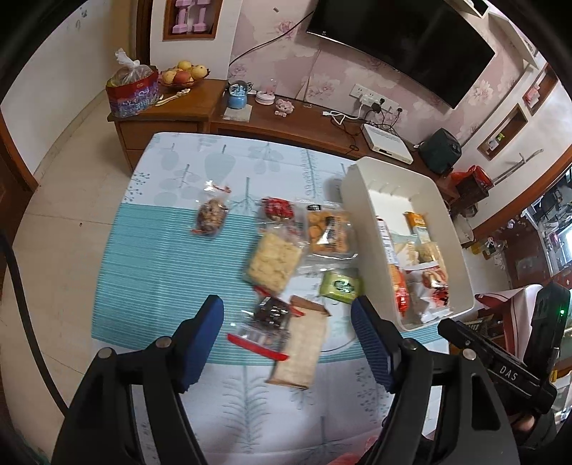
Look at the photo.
nut bag position in the image - (210, 215)
pixel of the red biscuit pack - (398, 286)
